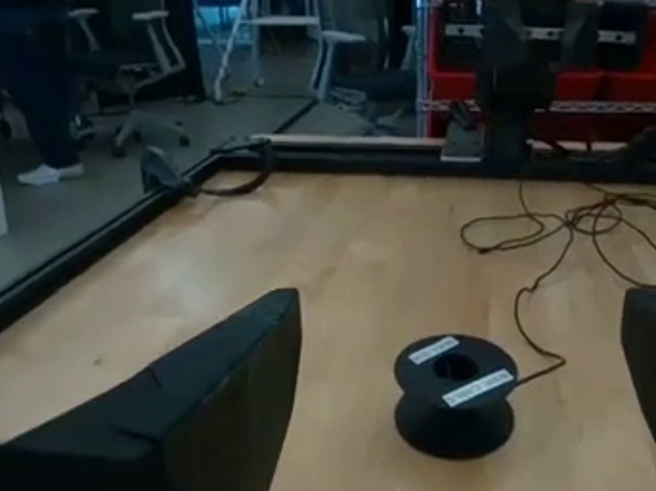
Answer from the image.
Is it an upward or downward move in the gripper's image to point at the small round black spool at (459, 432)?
down
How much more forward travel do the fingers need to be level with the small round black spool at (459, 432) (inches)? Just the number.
6.9
